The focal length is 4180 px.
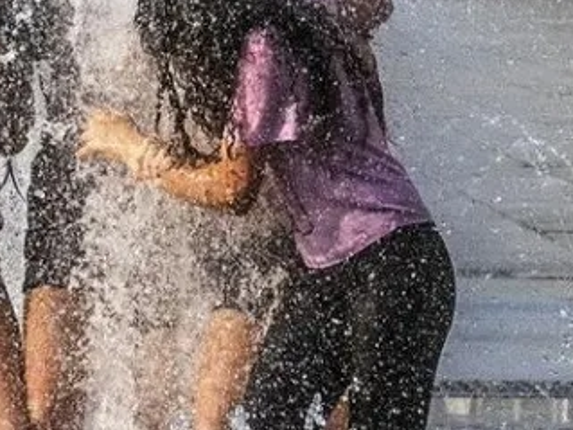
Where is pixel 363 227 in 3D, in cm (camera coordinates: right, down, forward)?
(14, 2, 754)

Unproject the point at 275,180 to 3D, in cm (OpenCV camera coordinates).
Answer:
(-2, -6, 759)

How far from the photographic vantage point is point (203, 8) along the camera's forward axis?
7330mm

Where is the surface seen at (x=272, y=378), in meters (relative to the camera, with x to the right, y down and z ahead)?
(-0.03, 0.30, 7.64)

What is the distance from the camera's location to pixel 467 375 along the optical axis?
13.9 meters

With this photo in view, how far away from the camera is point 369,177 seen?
7.56 m

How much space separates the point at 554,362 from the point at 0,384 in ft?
20.7

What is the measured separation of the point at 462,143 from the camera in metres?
25.3

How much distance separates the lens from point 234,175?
744cm

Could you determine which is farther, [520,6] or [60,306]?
[520,6]

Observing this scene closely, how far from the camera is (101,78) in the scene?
8285 mm

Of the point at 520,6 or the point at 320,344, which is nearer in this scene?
the point at 320,344

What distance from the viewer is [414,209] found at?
299 inches

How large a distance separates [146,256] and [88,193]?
0.24 metres

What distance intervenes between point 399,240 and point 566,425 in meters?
5.30

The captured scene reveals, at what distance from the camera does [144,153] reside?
7.68 m

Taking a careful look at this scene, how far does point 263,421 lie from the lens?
25.0 feet

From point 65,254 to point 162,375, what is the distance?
424 mm

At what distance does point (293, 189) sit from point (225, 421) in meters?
0.57

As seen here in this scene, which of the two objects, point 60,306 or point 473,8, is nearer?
point 60,306

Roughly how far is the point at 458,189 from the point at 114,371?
13.7 m
